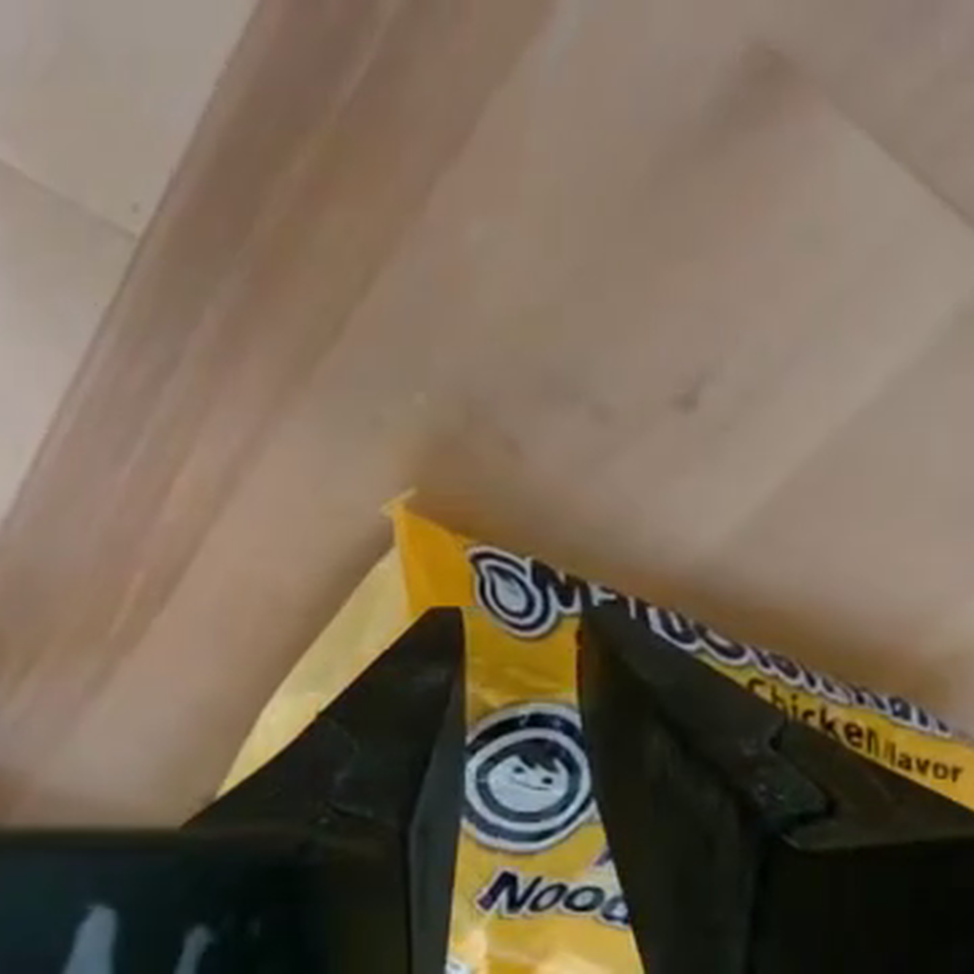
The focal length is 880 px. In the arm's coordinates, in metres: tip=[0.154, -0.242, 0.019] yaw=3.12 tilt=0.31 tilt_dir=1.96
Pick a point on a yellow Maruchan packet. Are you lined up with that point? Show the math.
Yellow Maruchan packet: pixel (537, 907)
Where the gripper would land: (512, 617)
Error right in the picture ~ 0.003 m
Error up in the picture ~ -0.045 m
Picture right, in the arm's axes = (cos(yaw), sin(yaw)) = (cos(3.12), sin(3.12)) = (-1.000, 0.022)
Picture up, in the arm's axes = (-sin(yaw), cos(yaw)) = (-0.022, -1.000)
Move = error right * picture right + error up * picture up = 0.003 * (-1.000, 0.022) + (-0.045) * (-0.022, -1.000) = (-0.002, 0.045) m
Target = tip + move = (0.154, -0.242) + (-0.002, 0.045) = (0.152, -0.197) m
Length of the move = sqrt((-0.002)**2 + 0.045**2) = 0.045 m
Lined up (within 0.02 m)? 0.045 >= 0.02, so no
